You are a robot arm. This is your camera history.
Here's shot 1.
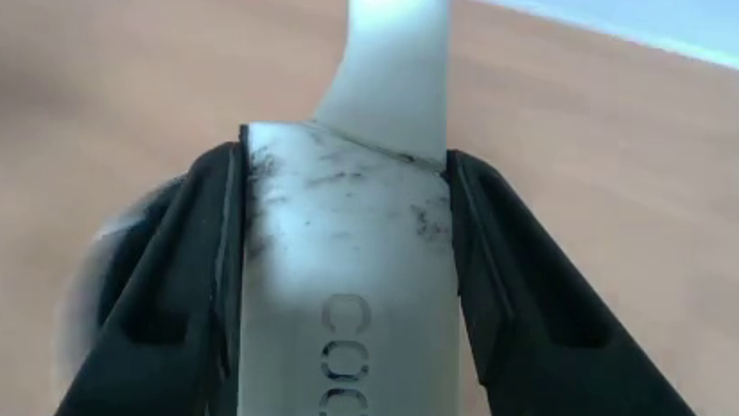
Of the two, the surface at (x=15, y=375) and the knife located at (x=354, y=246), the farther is the surface at (x=15, y=375).
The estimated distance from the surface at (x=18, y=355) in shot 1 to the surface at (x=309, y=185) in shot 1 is 16in.
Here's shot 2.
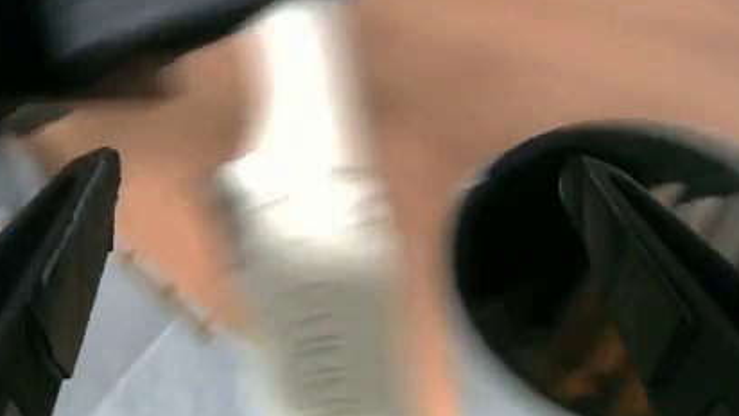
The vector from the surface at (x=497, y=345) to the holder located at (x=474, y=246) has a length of 2in.
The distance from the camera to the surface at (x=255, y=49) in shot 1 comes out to 23in.
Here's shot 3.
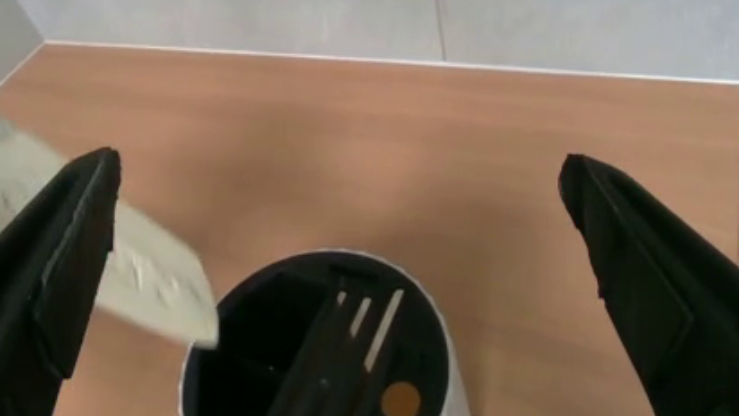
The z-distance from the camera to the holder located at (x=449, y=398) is 11in.
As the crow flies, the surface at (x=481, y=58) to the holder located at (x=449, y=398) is 20in.
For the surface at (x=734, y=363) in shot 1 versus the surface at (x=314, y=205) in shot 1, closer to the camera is the surface at (x=314, y=205) in shot 1.
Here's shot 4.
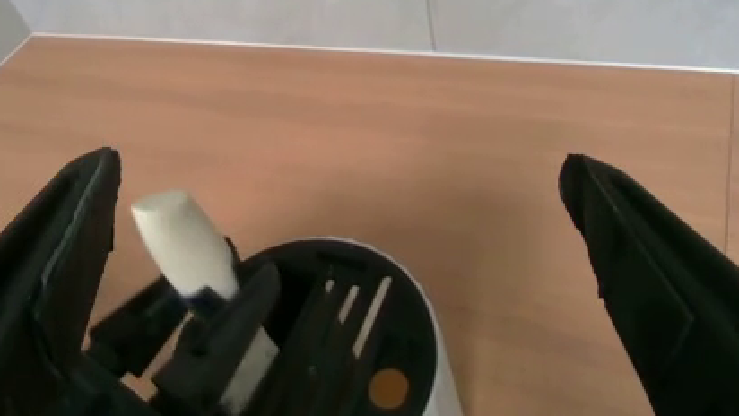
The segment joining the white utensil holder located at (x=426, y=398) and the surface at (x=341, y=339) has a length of 2in.
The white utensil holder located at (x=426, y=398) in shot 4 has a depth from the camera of 11in.
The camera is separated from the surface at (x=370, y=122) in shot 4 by 27in.
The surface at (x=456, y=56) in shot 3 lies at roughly 28in from the camera.
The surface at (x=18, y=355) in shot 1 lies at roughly 16in from the camera.
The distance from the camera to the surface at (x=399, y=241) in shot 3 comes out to 23in.
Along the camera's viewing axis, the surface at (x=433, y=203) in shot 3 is 24in out.
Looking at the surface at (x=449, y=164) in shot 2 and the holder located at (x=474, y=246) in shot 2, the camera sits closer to the holder located at (x=474, y=246) in shot 2.
